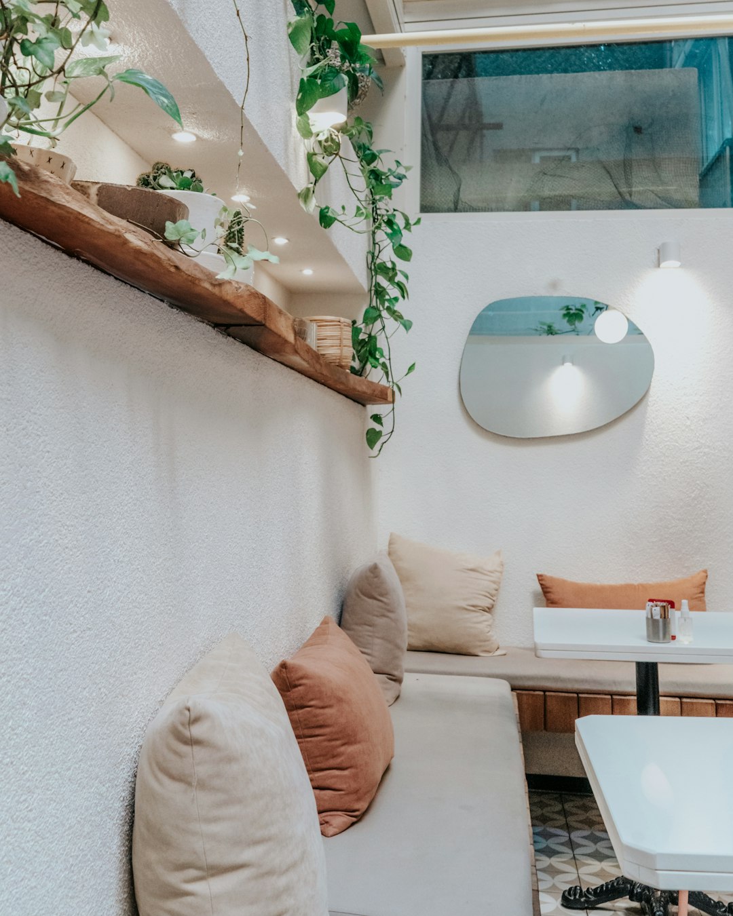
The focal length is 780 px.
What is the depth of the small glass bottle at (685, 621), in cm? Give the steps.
Endpoints: (685, 599), (685, 644)
Actual size ≈ 14.7 cm
Size in the image = 644 − 599 = 45 px
Depth = focal length × actual size / size in the image = 780 × 14.7 / 45 = 254.8 cm
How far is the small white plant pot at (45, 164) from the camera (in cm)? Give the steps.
Endpoints: (12, 144), (75, 174)
Actual size ≈ 9.0 cm
Size in the image = √((75 − 12)² + (174 − 144)²) = 70 px
Depth = focal length × actual size / size in the image = 780 × 9.0 / 70 = 100.3 cm
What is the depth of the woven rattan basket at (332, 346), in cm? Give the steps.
Endpoints: (341, 317), (341, 368)
Actual size ≈ 16.5 cm
Size in the image = 368 − 317 = 51 px
Depth = focal length × actual size / size in the image = 780 × 16.5 / 51 = 252.4 cm
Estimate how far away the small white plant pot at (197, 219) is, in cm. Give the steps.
Endpoints: (159, 191), (216, 253)
Actual size ≈ 15.9 cm
Size in the image = √((216 − 159)² + (253 − 191)²) = 84 px
Depth = focal length × actual size / size in the image = 780 × 15.9 / 84 = 147.6 cm
